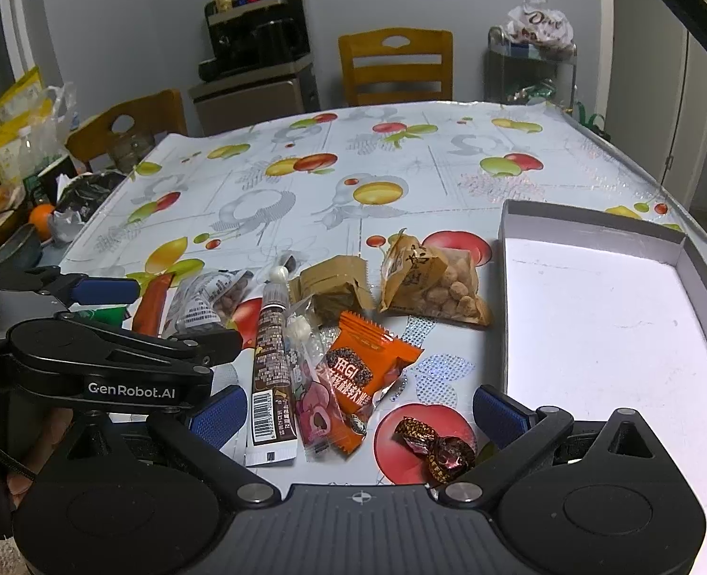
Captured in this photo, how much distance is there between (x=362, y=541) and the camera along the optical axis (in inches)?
1.70

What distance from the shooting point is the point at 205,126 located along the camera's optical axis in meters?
1.10

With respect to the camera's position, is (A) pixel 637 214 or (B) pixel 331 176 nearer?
(A) pixel 637 214

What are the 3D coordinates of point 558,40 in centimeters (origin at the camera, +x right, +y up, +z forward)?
(72.9, 91.2, 88.3)

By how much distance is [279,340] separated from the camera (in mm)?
222

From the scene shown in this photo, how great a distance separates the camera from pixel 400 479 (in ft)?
0.54

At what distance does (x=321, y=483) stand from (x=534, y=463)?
0.14 m

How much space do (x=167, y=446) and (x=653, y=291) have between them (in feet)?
1.09

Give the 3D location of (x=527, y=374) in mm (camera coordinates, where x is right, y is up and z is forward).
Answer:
(107, -53, 193)

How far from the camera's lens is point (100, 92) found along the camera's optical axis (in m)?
0.95

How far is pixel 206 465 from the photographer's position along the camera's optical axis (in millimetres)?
62

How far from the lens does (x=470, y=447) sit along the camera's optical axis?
6.40 inches

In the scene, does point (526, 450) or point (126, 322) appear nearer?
point (526, 450)

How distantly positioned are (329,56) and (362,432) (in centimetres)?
149.2

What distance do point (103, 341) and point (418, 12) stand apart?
1.52 m

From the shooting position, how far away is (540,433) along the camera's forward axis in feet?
0.24

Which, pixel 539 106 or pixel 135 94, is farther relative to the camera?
pixel 135 94

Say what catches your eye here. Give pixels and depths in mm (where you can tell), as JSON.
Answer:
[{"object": "orange packet", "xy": [366, 374], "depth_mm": 186}, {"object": "dark twist-wrapped candy", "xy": [434, 445], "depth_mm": 165}, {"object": "see-through candy bag", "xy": [309, 381]}, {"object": "brown tube", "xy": [273, 358], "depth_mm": 214}, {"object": "grey box", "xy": [595, 225], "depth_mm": 255}, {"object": "tan pouch", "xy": [335, 287], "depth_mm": 231}]
